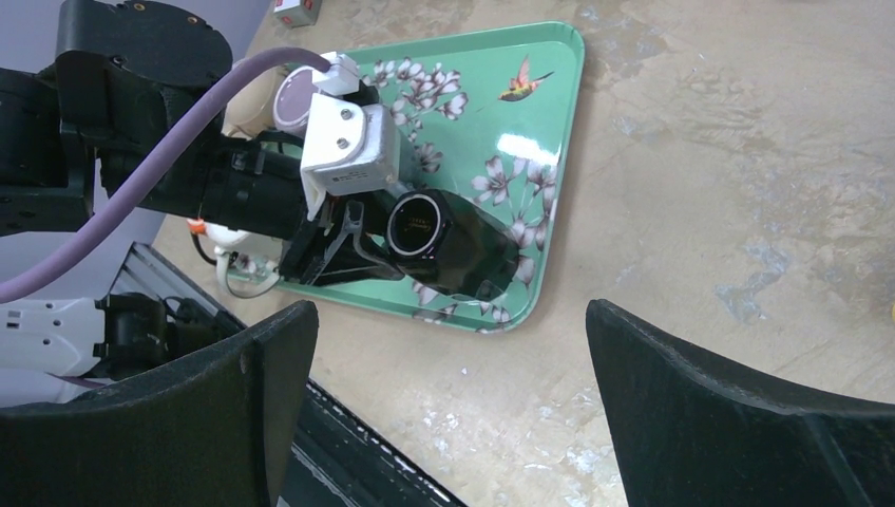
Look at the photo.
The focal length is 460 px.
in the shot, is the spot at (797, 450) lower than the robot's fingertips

yes

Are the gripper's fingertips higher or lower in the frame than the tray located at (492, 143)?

lower

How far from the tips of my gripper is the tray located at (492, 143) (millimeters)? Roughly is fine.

338

